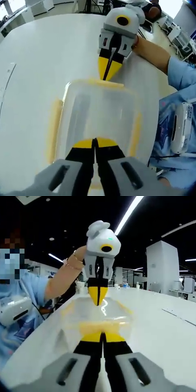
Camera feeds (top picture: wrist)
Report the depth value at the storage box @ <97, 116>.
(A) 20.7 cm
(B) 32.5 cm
A
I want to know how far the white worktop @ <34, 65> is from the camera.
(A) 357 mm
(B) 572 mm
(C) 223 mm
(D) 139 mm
C
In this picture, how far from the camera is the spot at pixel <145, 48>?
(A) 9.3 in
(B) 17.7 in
A
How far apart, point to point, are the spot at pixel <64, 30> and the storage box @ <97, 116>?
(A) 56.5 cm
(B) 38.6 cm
B
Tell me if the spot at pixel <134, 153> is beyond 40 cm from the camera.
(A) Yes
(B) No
B
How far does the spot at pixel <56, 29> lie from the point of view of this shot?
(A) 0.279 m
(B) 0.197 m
A
